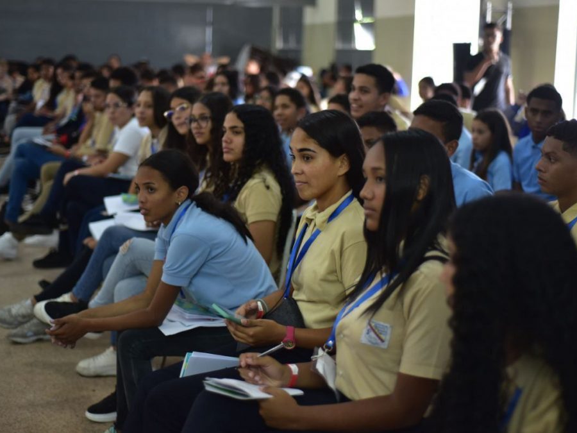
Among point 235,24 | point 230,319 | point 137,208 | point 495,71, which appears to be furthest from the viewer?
point 235,24

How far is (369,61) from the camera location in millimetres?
11138

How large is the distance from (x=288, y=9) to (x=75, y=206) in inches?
444

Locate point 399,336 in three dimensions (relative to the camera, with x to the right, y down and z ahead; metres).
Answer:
(0.24, 0.26, 1.60)

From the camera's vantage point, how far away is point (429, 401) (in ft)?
5.13

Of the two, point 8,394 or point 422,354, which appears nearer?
point 422,354

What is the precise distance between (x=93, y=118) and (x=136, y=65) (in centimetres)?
573

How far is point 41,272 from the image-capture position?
16.5 ft

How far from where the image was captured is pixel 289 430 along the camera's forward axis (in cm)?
168

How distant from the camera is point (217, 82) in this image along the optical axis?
6640 millimetres

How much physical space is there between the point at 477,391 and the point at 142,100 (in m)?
4.05

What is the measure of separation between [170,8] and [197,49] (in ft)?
3.32

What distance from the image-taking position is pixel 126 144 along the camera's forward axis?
5.17 metres

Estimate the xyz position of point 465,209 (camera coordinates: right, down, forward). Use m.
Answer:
(0.31, -0.01, 1.30)

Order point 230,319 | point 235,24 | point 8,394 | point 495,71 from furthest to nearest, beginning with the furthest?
point 235,24, point 495,71, point 8,394, point 230,319

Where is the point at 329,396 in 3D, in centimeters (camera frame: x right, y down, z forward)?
(10, 44, 182)

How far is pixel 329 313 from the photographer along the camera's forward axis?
2.18 meters

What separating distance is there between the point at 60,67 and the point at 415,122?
283 inches

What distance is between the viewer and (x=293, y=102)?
15.8 ft

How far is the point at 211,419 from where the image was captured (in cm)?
174

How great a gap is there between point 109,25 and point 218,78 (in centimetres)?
983

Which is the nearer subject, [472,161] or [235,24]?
[472,161]

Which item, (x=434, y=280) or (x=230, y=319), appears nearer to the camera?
(x=434, y=280)
